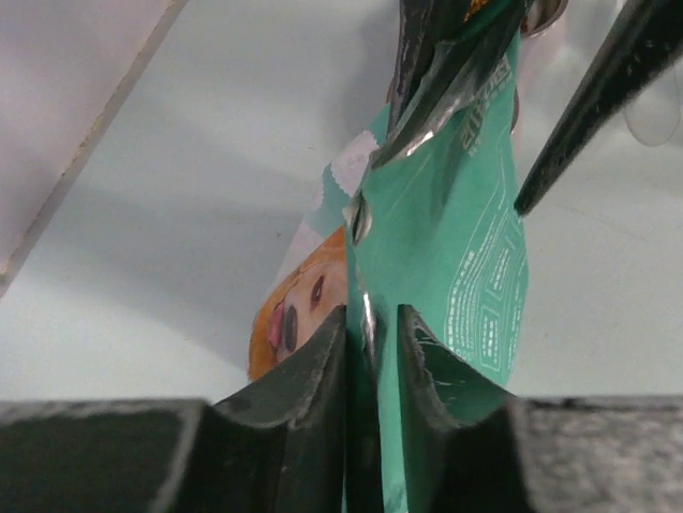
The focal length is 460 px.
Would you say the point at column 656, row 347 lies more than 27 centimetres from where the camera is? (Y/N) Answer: Y
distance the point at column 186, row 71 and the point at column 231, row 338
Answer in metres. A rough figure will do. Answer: ~0.33 metres
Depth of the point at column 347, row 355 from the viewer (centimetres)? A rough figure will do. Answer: ~12 centimetres
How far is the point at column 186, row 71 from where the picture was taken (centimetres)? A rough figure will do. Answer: ~57 centimetres
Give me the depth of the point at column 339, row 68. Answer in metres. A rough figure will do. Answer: ~0.54 metres
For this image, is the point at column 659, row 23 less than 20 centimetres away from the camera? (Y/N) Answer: Y
